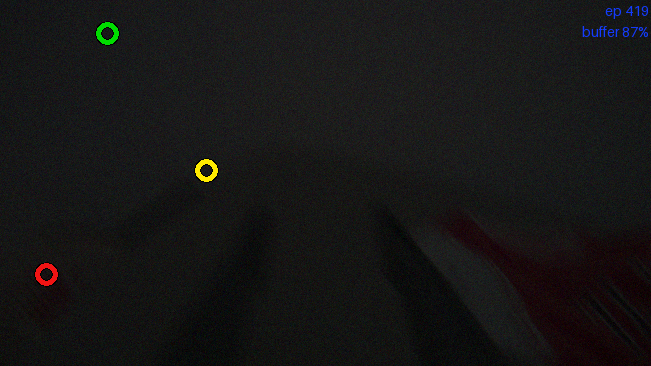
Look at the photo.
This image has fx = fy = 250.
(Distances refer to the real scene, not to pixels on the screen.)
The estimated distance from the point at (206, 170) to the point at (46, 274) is forty-seven centimetres.
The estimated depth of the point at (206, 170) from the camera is eighty-seven centimetres.
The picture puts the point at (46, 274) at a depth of fifty-one centimetres.
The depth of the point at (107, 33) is fifty-three centimetres.
